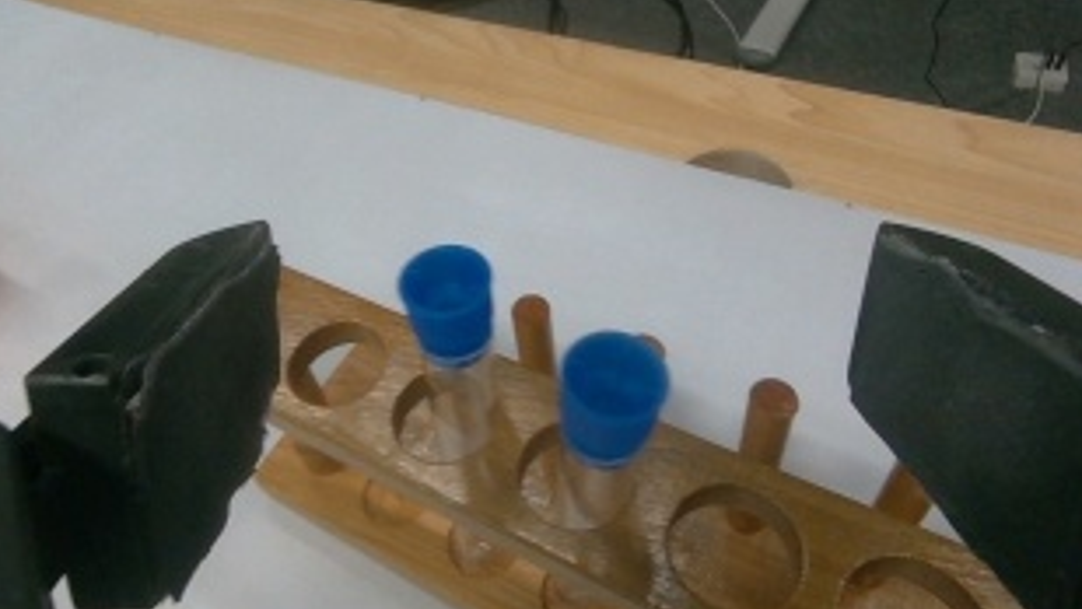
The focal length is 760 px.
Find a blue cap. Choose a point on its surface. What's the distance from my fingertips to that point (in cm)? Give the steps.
Where the fingertips would meet: pixel (549, 271), depth ≈ 11.2 cm
Blue cap: pixel (618, 379), depth ≈ 11.5 cm
Ahead = object depth − fingertip depth = 11.5 − 11.2 = 0.3 cm
Right of the fingertips ≈ 1.1 cm
Down from the fingertips ≈ 1.7 cm
Distance = √(ahead² + right² + down²) = √(0.3² + 1.1² + 1.7²) = 2.0 cm
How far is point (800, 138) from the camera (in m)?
0.354
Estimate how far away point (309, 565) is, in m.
0.227
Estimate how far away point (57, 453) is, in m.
0.063
